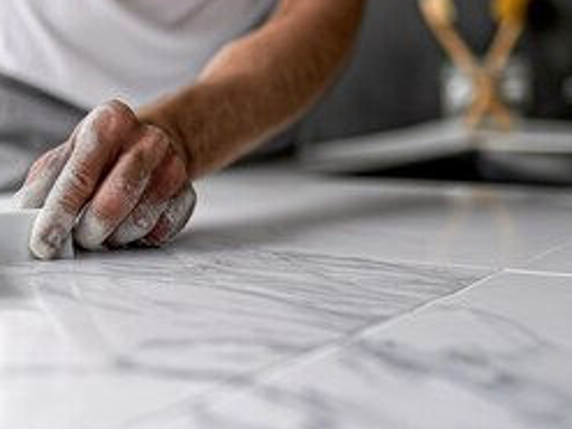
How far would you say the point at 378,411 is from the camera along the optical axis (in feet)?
1.96

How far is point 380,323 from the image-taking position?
0.77 metres

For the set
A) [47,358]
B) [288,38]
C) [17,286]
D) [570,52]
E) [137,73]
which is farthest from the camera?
[570,52]

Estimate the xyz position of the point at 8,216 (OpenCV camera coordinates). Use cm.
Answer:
(-22, 0, 96)

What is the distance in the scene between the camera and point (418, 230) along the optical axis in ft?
3.79

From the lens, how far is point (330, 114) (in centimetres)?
264

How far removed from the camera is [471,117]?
91.8 inches

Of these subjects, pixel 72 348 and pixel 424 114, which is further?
pixel 424 114

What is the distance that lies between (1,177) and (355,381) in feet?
3.79

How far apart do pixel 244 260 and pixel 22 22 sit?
79 cm

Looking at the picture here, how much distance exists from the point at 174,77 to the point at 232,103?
0.44 meters

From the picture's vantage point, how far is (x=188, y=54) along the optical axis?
1.68m

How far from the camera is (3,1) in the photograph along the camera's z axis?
1656 mm

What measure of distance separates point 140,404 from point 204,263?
0.39 metres

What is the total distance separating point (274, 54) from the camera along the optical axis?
138 centimetres

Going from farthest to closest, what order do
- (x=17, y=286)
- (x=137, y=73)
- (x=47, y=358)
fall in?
(x=137, y=73), (x=17, y=286), (x=47, y=358)

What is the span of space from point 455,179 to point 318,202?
0.70 m

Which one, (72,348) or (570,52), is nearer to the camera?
(72,348)

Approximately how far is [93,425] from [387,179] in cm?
125

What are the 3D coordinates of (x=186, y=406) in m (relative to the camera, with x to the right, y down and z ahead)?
(-0.05, 0.09, 0.60)

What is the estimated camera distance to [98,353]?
69cm

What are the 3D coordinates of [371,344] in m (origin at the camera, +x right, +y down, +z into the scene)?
(0.05, 0.07, 0.72)

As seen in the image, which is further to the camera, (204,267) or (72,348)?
(204,267)
